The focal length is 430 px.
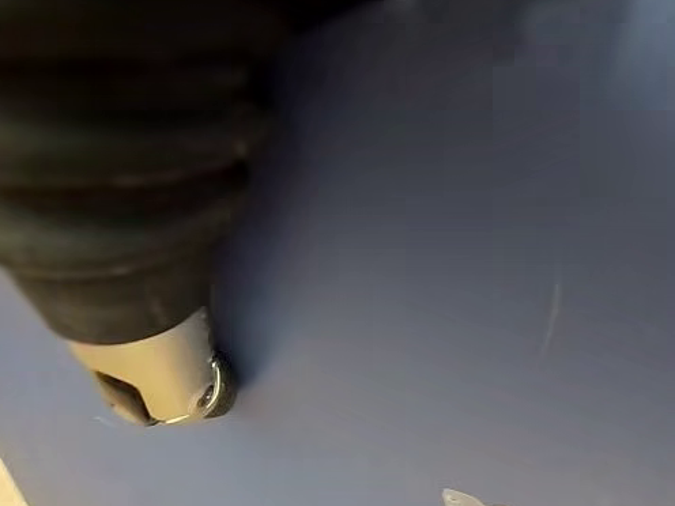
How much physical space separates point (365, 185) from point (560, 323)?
3.9cm

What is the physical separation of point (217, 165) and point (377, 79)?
1.11 inches

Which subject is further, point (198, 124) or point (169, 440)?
point (169, 440)

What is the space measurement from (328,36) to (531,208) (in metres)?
0.040

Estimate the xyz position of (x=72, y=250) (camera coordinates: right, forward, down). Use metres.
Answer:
(-0.041, 0.063, 0.000)

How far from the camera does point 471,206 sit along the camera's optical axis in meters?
0.070

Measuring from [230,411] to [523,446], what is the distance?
7.0cm

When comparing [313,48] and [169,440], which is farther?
[169,440]

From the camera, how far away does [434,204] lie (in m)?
0.072

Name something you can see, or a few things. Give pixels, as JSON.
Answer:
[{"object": "blue folder", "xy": [468, 290]}]

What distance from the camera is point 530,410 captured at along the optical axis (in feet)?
0.261

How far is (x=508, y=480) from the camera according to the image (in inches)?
3.44

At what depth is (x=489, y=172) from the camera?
0.068 metres

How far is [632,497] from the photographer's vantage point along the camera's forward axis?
0.079 m

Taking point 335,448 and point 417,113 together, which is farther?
point 335,448

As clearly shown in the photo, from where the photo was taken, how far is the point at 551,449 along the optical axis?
0.266 feet

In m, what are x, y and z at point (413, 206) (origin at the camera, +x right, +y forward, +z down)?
(0.012, 0.073, -0.008)

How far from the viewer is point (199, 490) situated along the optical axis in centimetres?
14.5
